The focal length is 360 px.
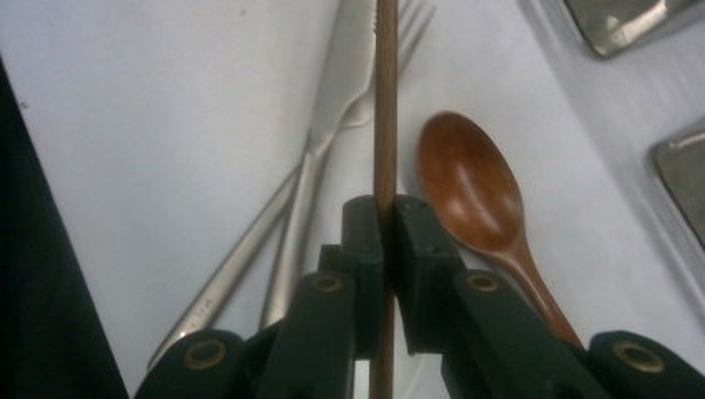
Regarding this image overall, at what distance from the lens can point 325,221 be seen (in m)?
0.161

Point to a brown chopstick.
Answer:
(384, 100)

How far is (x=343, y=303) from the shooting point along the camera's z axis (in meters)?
0.063

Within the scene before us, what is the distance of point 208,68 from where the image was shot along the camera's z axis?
0.164 m

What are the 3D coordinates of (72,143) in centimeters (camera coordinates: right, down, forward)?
(-12.0, -2.4, 15.3)

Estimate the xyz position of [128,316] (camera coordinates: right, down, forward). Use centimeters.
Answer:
(-9.1, 4.8, 14.7)

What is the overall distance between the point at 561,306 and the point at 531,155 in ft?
0.239

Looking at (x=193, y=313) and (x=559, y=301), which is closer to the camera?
(x=193, y=313)

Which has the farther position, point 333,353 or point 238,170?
point 238,170

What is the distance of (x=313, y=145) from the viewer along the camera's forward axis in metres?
0.151

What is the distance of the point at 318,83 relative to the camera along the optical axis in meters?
0.169

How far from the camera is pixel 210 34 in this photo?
0.167 meters

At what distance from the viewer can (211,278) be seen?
15.1 cm

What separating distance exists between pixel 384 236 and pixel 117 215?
122 mm

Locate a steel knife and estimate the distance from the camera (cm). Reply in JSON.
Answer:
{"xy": [350, 75], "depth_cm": 15.4}

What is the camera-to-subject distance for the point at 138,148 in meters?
0.156

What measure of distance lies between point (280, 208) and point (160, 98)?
0.240 ft

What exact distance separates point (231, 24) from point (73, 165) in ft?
0.306

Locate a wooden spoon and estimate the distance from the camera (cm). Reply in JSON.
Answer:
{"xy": [466, 182], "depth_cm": 15.1}

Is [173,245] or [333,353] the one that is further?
[173,245]
